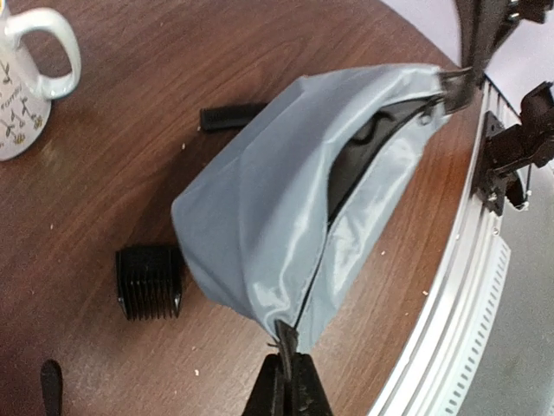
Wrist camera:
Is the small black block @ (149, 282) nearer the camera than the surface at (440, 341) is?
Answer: Yes.
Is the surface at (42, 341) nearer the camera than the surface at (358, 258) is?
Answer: No.
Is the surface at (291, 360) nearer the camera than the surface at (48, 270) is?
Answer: Yes.
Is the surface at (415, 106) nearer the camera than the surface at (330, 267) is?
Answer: No.
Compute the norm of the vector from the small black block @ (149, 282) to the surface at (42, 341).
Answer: Roughly 0.108m.
